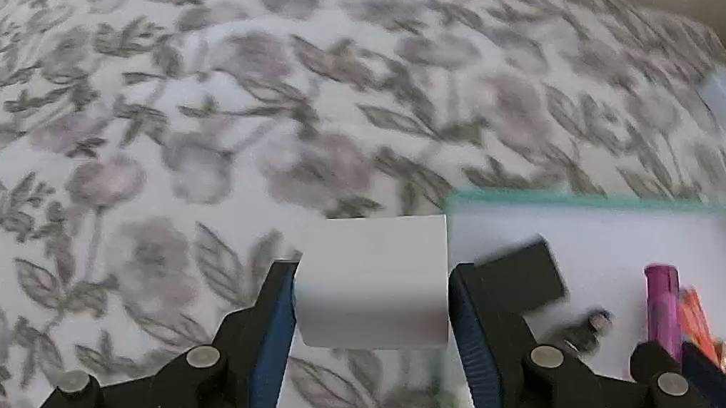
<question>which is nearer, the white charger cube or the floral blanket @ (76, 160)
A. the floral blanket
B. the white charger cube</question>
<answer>B.</answer>
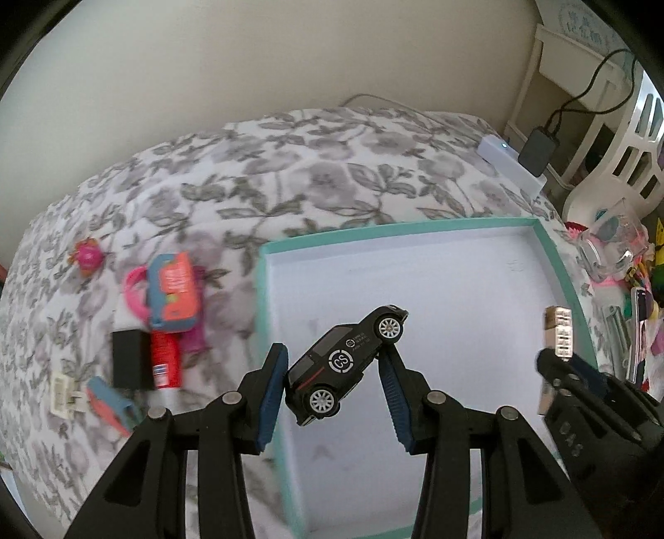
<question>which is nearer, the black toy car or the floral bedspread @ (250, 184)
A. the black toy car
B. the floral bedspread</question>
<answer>A.</answer>
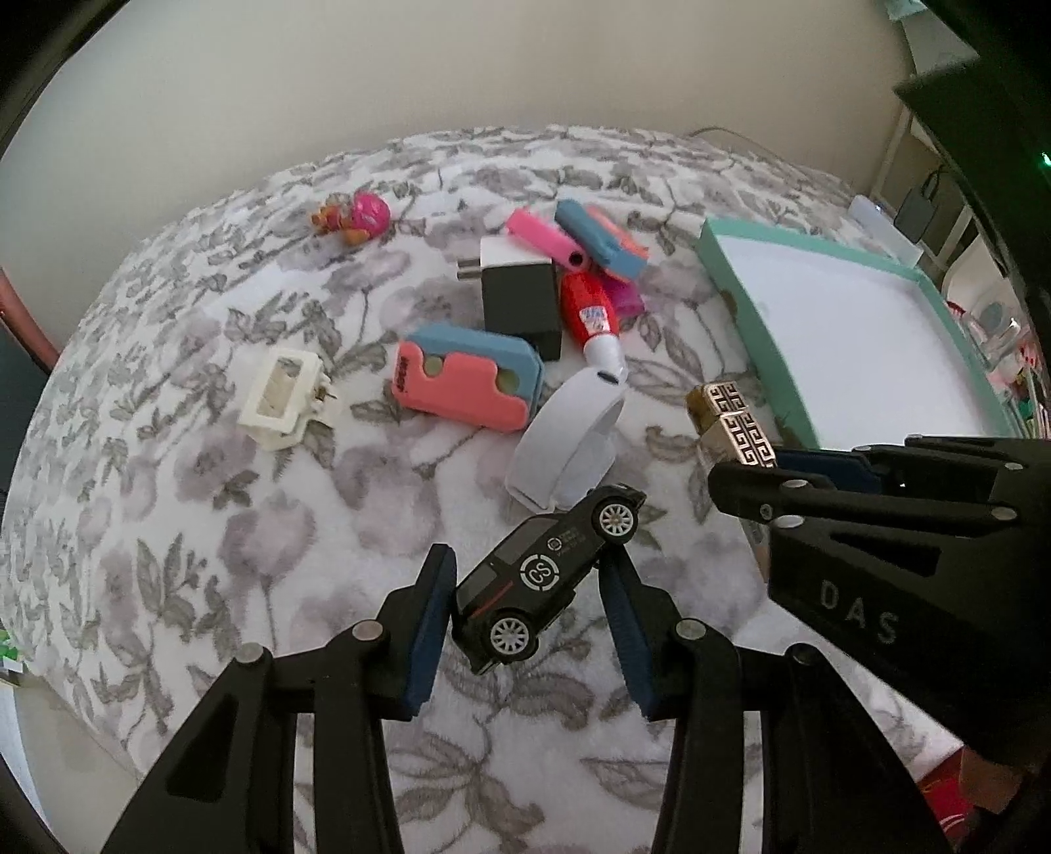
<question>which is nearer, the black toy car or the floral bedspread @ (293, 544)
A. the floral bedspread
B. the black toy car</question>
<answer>B.</answer>
